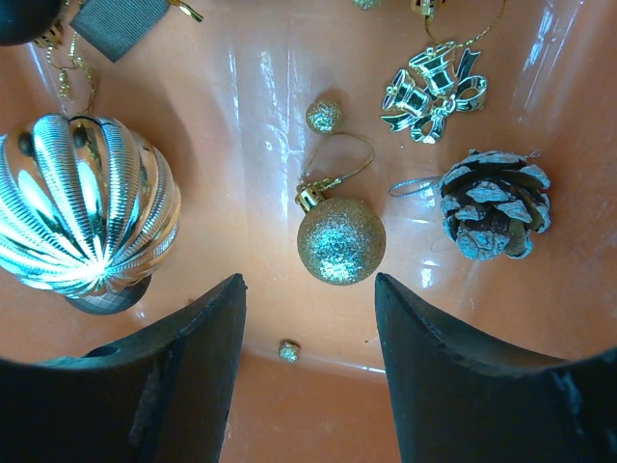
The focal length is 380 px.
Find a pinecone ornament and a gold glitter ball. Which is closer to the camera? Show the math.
Pinecone ornament: at (494, 203), depth ≈ 12.4 cm
Gold glitter ball: at (341, 233), depth ≈ 14.9 cm
Comparison: 12.4 < 14.9
Closer: pinecone ornament
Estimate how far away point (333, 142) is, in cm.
15.8
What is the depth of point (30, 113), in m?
0.174
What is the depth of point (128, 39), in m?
0.146
